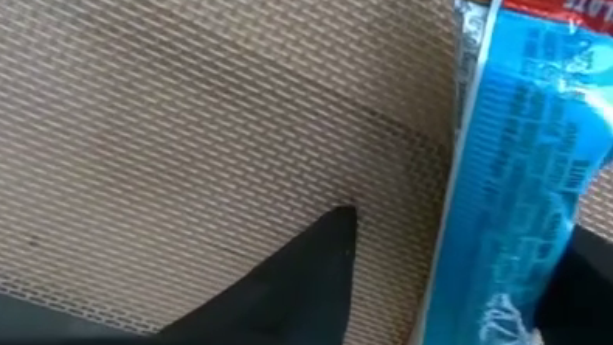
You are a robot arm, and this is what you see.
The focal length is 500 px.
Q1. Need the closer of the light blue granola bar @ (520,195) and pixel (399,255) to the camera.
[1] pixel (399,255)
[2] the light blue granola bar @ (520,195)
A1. 2

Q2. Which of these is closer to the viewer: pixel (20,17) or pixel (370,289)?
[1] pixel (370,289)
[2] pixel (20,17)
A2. 2

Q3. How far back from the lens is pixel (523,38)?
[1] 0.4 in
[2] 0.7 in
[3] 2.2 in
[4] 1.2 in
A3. 3

